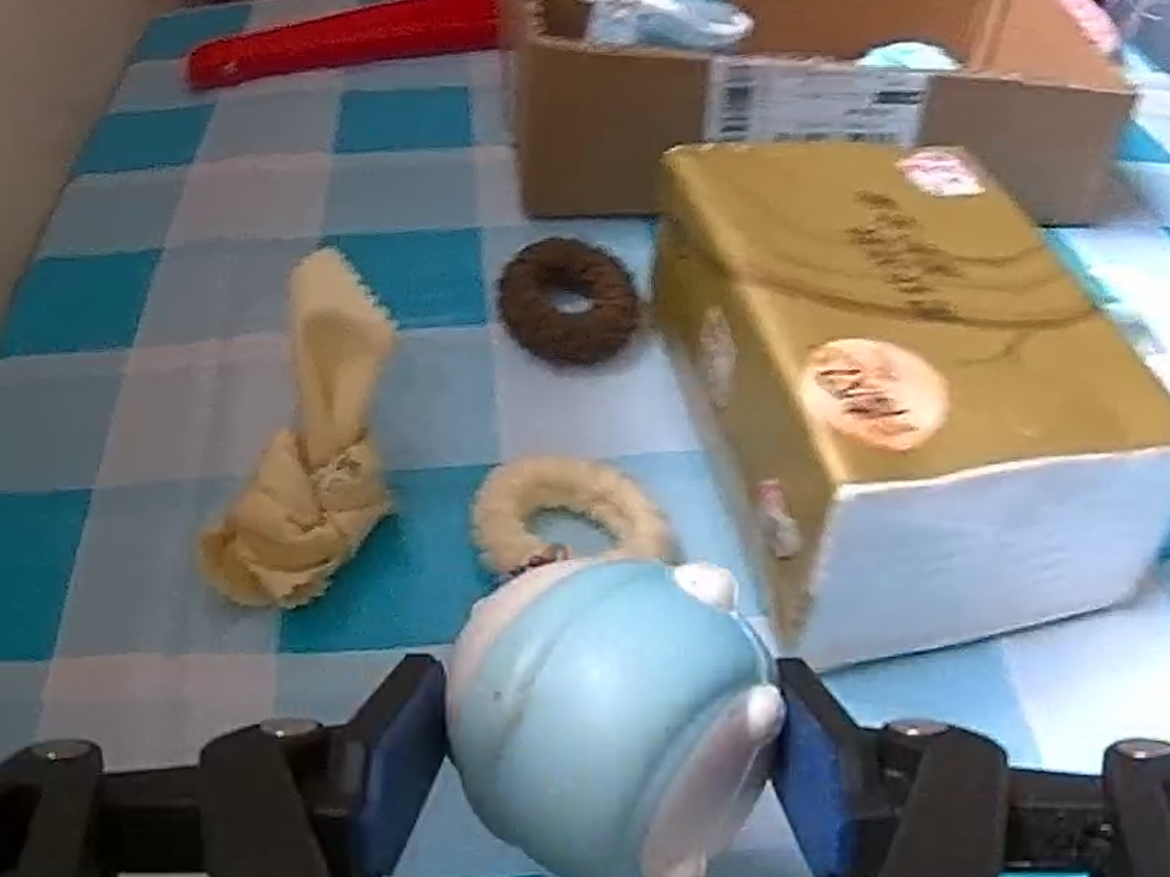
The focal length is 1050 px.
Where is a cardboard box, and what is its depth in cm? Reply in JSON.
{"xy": [1036, 100], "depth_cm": 33.4}
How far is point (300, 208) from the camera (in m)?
0.355
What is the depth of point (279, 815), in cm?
8.6
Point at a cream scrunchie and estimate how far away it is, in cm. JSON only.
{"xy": [575, 486], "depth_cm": 25.3}
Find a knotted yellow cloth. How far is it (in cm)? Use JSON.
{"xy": [310, 505], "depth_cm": 22.9}
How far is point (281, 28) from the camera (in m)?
0.446
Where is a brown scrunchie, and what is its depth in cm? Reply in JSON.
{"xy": [560, 264], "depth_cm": 31.2}
